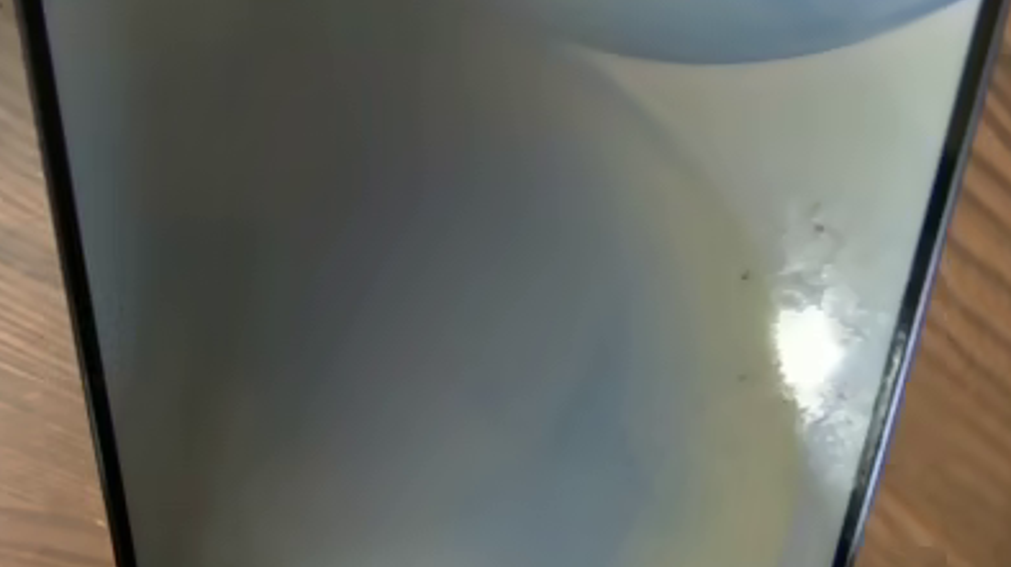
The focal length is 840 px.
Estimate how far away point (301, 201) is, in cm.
6.7
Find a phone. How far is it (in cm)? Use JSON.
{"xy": [481, 329], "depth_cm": 7.1}
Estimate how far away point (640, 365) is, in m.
0.072
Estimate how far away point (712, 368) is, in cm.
7.2
